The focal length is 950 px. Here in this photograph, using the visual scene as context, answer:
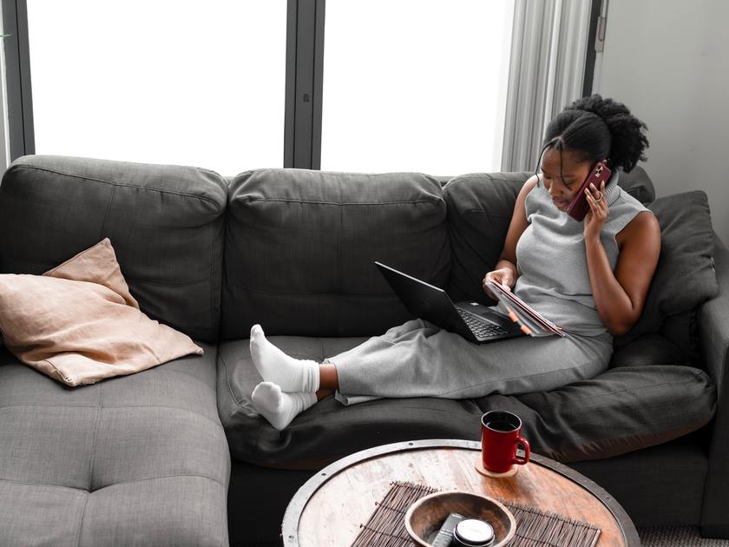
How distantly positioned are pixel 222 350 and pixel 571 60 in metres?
1.55

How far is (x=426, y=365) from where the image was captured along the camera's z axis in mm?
2381

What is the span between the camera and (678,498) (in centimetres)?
239

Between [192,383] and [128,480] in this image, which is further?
[192,383]

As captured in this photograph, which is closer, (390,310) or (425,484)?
(425,484)

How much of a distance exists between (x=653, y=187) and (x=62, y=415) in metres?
2.03

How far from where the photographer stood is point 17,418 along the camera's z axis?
2.06 meters

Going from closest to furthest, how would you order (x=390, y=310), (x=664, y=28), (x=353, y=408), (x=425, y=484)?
(x=425, y=484) → (x=353, y=408) → (x=390, y=310) → (x=664, y=28)

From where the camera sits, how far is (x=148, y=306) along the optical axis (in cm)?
262

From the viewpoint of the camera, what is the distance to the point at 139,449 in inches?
78.7

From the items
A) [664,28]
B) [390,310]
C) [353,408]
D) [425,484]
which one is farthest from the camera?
[664,28]

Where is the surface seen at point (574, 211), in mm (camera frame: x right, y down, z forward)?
(541, -160, 2491)

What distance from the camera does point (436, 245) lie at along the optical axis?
276 centimetres

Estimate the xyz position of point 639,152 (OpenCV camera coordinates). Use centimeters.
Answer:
(71, -31, 251)

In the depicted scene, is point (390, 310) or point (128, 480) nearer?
point (128, 480)

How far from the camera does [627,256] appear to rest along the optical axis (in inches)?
99.2

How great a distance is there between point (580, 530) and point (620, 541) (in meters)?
0.07

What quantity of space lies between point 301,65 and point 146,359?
1346mm

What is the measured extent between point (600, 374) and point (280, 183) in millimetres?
1027

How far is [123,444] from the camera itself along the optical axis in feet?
6.61

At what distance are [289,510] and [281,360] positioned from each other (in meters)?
0.61

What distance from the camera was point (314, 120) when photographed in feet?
11.1

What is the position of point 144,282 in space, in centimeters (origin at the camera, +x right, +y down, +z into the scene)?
(-61, 3, 263)
